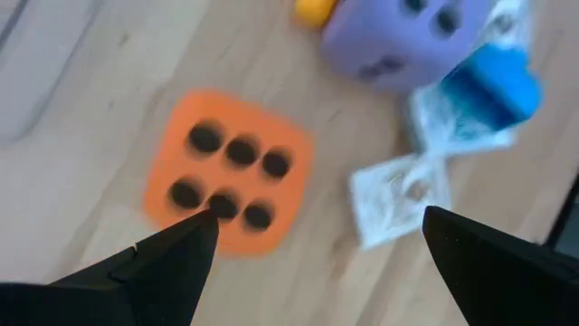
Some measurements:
Operator: How far left or right, up or down, and forward or back must the fingertips move to reach the purple die, in mm? Count right and up and forward as positive.
Robot: +51, +65, +90
